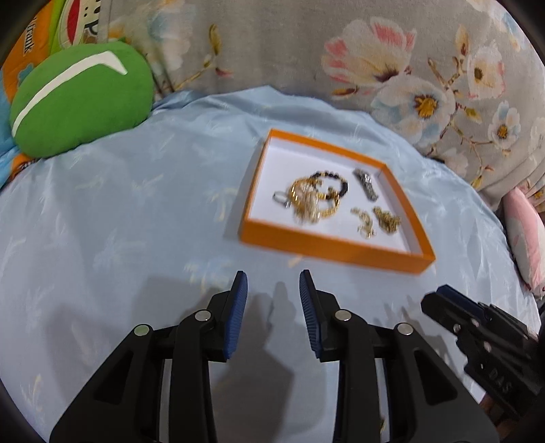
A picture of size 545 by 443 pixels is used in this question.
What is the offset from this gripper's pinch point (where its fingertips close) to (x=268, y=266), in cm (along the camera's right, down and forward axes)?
(-0.3, 0.2, 3.6)

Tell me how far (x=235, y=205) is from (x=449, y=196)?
0.45m

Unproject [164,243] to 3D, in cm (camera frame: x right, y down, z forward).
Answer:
(-9.0, 1.8, 15.7)

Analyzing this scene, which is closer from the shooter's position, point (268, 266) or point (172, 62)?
point (268, 266)

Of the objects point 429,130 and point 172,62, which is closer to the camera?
point 172,62

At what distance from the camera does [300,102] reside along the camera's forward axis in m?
0.35

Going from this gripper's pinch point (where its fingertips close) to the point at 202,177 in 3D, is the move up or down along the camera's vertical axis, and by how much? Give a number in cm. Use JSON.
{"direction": "up", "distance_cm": 8.5}

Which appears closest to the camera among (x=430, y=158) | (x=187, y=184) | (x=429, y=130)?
(x=187, y=184)

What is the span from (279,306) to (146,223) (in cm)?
13.5

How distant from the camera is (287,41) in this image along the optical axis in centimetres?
28.8

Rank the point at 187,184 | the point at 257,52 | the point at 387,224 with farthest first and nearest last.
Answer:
the point at 257,52 → the point at 387,224 → the point at 187,184

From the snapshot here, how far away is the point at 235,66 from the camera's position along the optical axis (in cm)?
33.6

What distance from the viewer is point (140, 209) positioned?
0.17 m

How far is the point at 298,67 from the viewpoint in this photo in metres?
0.34

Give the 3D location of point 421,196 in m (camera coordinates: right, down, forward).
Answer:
(0.284, -0.048, 0.326)

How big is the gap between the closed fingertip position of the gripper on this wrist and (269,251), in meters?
0.05

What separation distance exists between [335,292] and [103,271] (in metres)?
0.19

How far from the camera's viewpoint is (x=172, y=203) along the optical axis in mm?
189

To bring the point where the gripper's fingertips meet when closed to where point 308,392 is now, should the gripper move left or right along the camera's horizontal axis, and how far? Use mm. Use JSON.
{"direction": "right", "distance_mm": 23}

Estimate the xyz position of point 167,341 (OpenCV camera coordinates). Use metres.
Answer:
(-0.041, 0.047, 0.065)

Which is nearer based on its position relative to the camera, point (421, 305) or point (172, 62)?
point (421, 305)

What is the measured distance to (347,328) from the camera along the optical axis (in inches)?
2.65

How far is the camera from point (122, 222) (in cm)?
15.8

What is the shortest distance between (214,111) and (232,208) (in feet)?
0.81

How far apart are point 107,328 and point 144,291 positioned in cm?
4.2

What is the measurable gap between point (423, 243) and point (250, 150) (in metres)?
0.26

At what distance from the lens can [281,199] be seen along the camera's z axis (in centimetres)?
23.0
